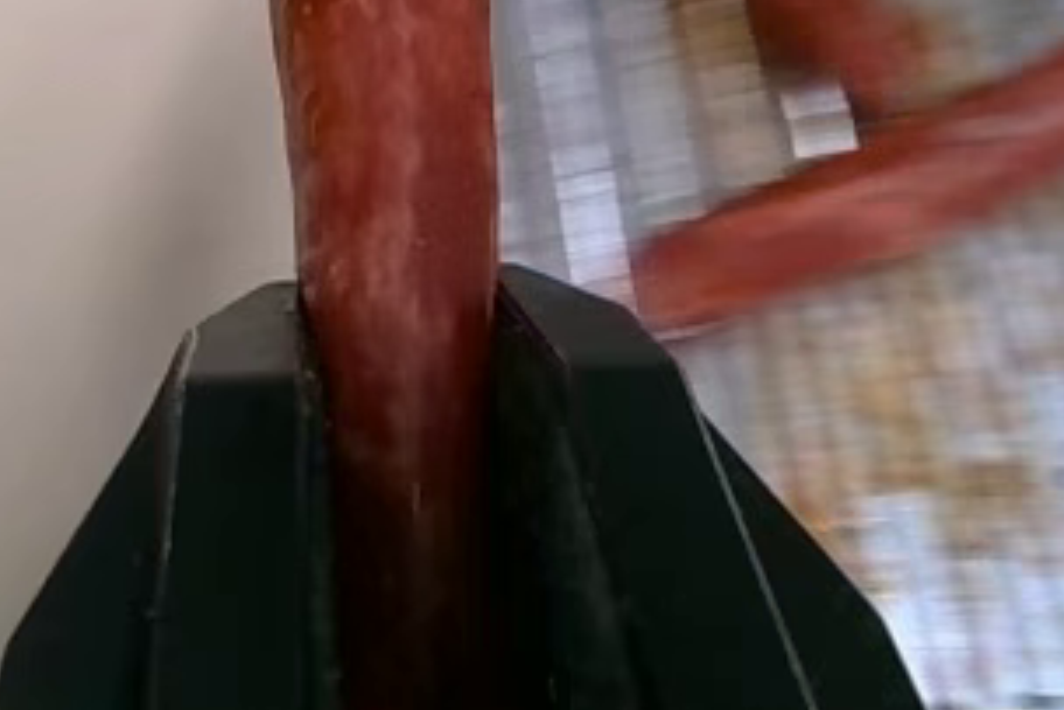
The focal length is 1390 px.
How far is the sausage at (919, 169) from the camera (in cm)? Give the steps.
True span ≈ 1.8 cm
Opposite edges: (897, 123), (950, 233)
Apparent span = √((950 − 897)² + (233 − 123)²) = 122 px
Distance = focal length × true span ÷ apparent span = 1390 × 1.8 ÷ 122 = 20.5 cm
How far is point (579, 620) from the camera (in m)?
0.066
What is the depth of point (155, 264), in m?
0.212
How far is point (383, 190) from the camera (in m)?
0.085
